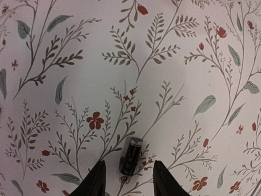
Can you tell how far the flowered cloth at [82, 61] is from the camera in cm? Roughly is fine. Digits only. 11
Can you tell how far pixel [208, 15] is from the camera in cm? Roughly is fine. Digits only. 11
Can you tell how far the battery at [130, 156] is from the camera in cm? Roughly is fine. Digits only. 10
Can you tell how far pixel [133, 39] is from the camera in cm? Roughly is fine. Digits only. 11
